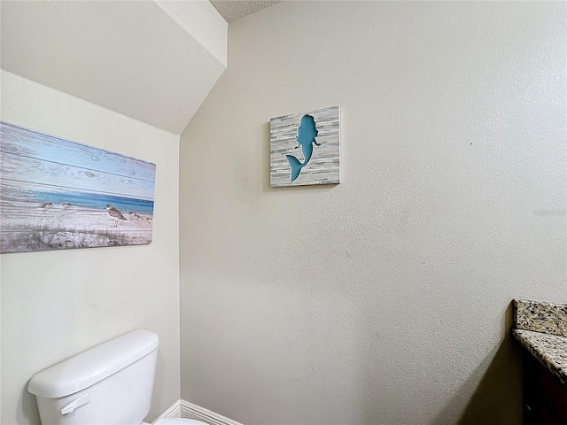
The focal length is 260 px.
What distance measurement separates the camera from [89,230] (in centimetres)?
114

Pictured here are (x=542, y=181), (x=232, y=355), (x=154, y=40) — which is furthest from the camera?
(x=232, y=355)

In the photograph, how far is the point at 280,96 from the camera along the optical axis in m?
1.36

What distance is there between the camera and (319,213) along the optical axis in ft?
4.14

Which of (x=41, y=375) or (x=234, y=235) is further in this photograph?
(x=234, y=235)

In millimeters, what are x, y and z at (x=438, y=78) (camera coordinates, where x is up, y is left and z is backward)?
(550, -634, -1064)

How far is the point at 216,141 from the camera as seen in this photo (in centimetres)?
153

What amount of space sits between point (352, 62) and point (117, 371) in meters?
1.68

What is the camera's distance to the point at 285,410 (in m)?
1.32

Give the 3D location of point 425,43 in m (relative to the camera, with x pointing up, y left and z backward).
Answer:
(0.70, -0.59, -1.08)

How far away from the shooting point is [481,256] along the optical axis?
3.27 ft

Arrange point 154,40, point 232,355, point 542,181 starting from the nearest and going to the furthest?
point 542,181 → point 154,40 → point 232,355

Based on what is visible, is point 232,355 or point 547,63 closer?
point 547,63

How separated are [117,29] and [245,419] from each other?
1961 millimetres

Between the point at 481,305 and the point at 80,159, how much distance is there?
173cm

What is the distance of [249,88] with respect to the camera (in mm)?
1439

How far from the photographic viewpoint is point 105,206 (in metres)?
1.21

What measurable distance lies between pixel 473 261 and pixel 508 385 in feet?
1.54

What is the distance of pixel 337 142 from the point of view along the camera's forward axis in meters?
1.21

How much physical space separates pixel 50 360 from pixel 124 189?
76 centimetres

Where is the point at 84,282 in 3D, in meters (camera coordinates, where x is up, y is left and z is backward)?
(-0.31, 0.87, -1.14)

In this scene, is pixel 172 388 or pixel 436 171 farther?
pixel 172 388

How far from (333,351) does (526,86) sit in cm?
132
